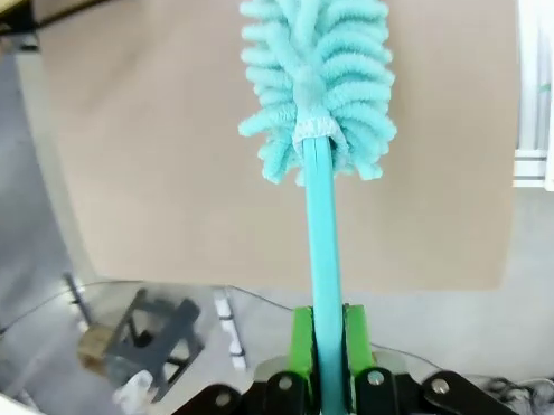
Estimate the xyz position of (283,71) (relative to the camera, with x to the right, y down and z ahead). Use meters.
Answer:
(0.002, -0.049, 0.140)

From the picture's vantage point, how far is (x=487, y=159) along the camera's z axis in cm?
39.3

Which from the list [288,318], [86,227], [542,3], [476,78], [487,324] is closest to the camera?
[476,78]

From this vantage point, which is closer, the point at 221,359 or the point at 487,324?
the point at 487,324

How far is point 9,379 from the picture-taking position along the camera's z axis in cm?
288.7

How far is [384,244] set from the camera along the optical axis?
0.466 meters

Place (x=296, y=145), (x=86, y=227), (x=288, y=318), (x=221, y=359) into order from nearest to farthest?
1. (x=296, y=145)
2. (x=86, y=227)
3. (x=288, y=318)
4. (x=221, y=359)

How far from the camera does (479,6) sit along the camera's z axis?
0.332 m

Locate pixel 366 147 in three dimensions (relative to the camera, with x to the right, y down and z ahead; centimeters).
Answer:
(3.2, -2.2, 14.2)

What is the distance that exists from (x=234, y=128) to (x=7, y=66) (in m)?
1.678

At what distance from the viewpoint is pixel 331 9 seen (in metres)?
0.139

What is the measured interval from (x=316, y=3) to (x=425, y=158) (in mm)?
312

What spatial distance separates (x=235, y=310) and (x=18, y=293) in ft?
5.022

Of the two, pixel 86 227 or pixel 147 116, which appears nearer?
pixel 147 116

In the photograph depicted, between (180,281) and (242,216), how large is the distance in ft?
0.503

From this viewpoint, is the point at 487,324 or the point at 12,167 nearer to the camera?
the point at 487,324

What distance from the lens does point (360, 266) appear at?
0.487 meters

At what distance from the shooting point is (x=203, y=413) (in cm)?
9.6

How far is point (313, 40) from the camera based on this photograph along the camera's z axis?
140 millimetres

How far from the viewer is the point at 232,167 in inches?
18.72

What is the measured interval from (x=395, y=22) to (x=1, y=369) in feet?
12.970

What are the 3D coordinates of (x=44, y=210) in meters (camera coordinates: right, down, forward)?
(-1.159, 0.012, 1.798)

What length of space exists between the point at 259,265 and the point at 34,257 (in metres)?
1.980
